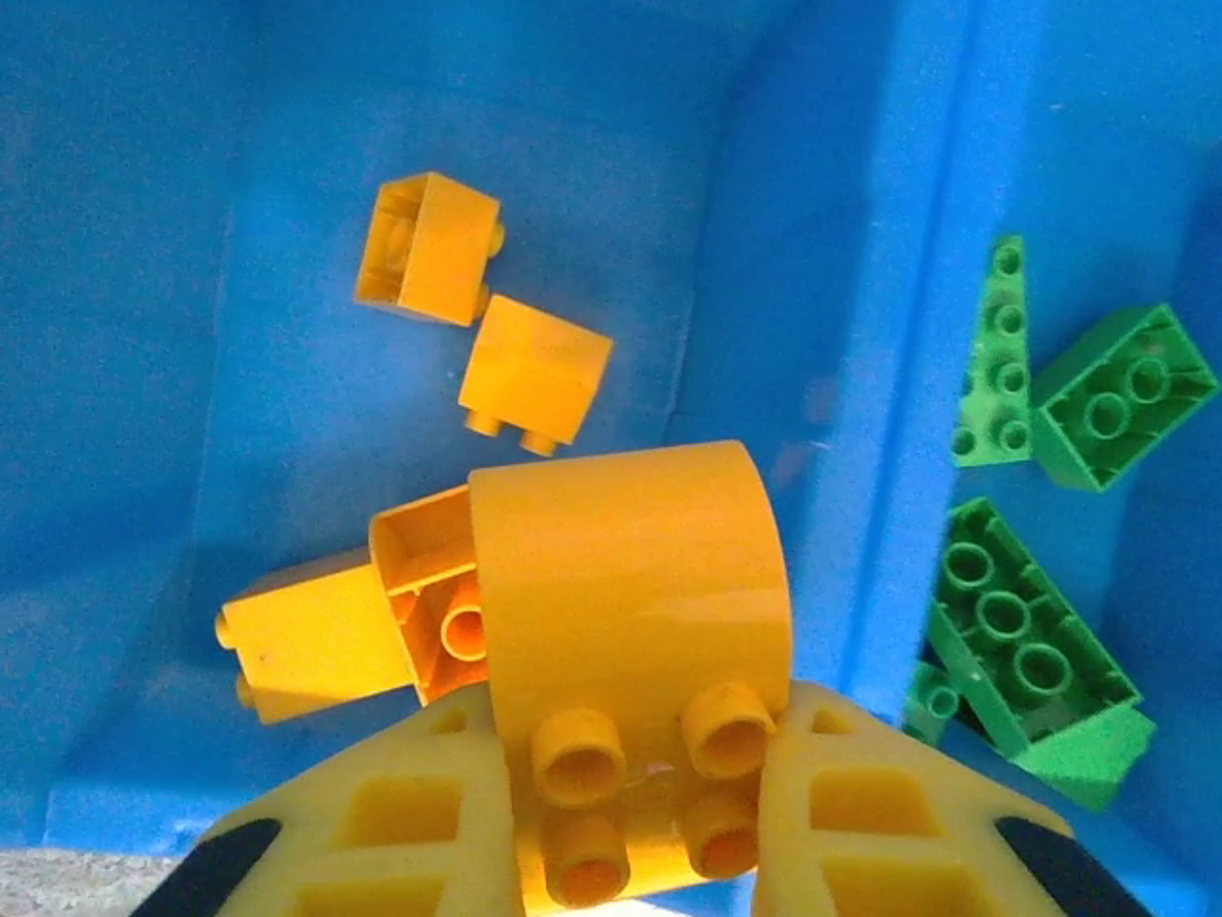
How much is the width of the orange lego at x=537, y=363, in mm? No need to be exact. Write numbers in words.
thirty-one millimetres
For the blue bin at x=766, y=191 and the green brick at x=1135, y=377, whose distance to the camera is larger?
the green brick
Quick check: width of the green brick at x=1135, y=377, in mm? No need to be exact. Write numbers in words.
thirty-six millimetres
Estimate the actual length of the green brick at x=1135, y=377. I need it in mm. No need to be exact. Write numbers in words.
fifty-two millimetres
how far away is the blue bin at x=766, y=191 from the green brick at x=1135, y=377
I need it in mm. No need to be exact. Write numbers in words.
one hundred thirty-seven millimetres
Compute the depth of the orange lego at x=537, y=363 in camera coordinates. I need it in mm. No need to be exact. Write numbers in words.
one hundred eighty-two millimetres
